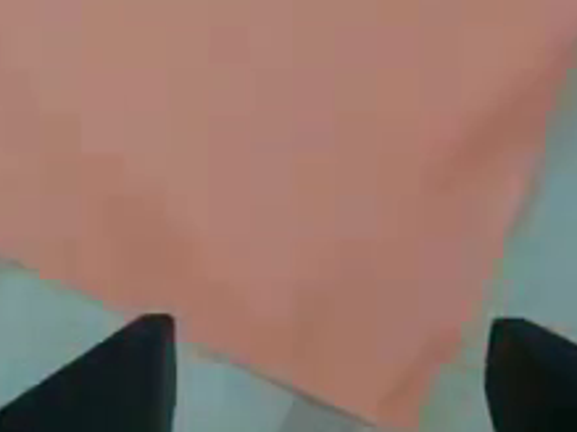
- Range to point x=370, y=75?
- The distance from the camera to point x=370, y=75 is 21.1 centimetres.
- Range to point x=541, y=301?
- The distance from the camera to point x=541, y=301 is 19.4 centimetres.
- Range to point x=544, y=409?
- The distance from the camera to point x=544, y=409 is 9.0 centimetres.
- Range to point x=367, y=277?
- The distance from the camera to point x=367, y=277 is 19.7 centimetres.
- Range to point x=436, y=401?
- The distance from the camera to point x=436, y=401 is 18.8 centimetres.
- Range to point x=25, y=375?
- The distance from the camera to point x=25, y=375 is 19.2 centimetres.
